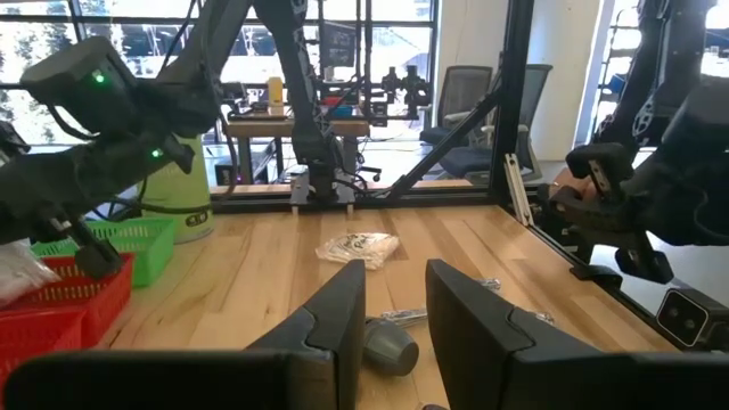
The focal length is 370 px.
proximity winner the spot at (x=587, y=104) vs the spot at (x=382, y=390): the spot at (x=382, y=390)
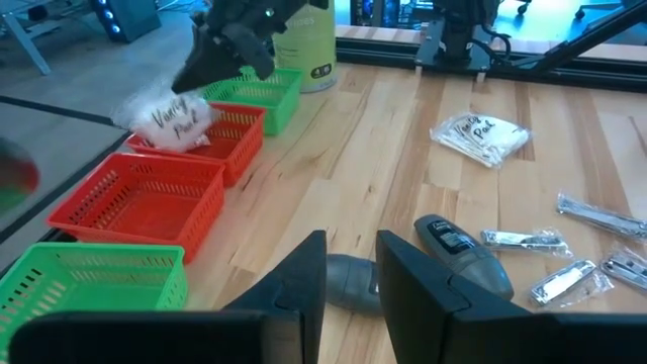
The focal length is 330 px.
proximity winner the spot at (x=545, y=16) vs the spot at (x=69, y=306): the spot at (x=69, y=306)
